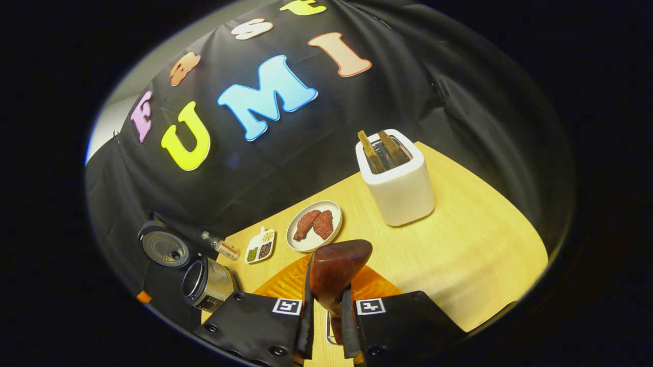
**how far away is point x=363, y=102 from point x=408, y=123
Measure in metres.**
0.240

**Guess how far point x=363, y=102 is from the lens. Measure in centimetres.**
58.9

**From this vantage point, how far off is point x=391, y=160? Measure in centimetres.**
26.6

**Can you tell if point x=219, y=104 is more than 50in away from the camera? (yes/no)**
No

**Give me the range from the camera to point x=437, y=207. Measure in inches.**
12.0

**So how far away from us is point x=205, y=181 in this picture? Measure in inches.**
26.5

